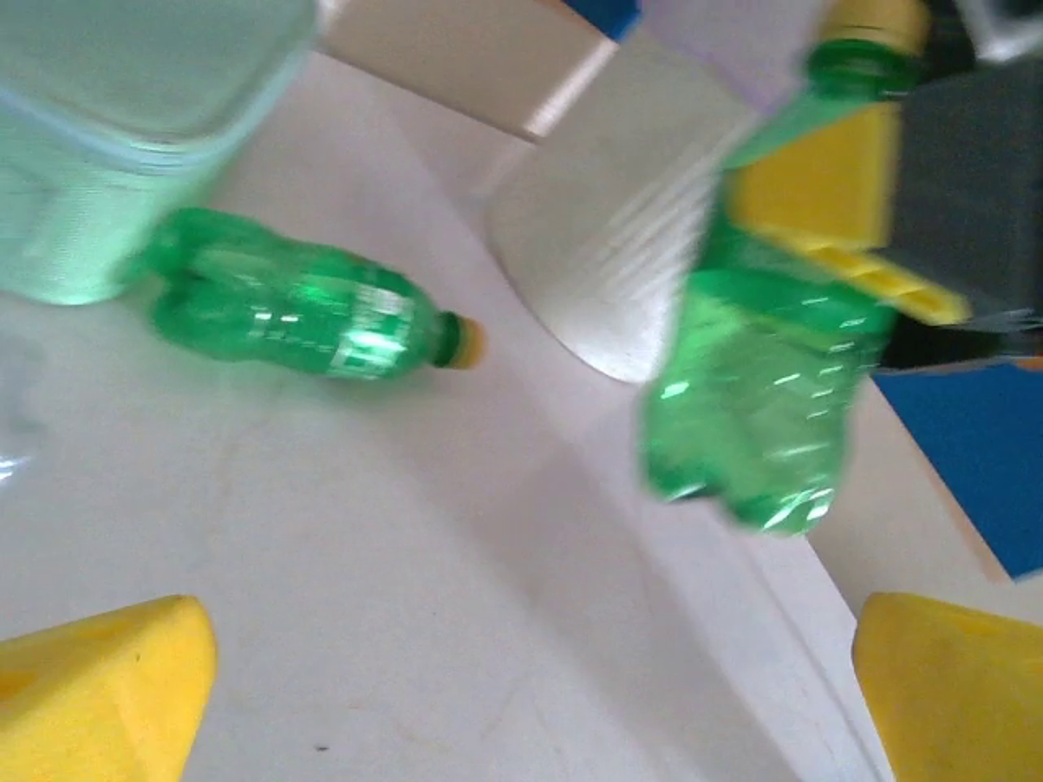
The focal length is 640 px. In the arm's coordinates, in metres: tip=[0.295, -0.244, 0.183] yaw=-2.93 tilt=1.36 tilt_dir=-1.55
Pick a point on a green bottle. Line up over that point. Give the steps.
Green bottle: at (255, 294)
Going straight down, the gripper lands: below the image
Offset right in the image ≈ -0.047 m
Offset up in the image ≈ 0.169 m
Image right, in the arm's axes = (cos(yaw), sin(yaw)) = (cos(-2.93), sin(-2.93)) = (-0.978, -0.210)
Image up, in the arm's axes = (-sin(yaw), cos(yaw)) = (0.210, -0.978)
Move = offset right * image right + offset up * image up = -0.047 * (-0.978, -0.210) + 0.169 * (0.210, -0.978) = (0.081, -0.155) m
Target = tip + move = (0.295, -0.244) + (0.081, -0.155) = (0.376, -0.399) m
Length of the move = sqrt(0.081^2 + (-0.155)^2) = 0.175 m
Lined up before the move (within 0.02 m)? 0.175 >= 0.02, so no
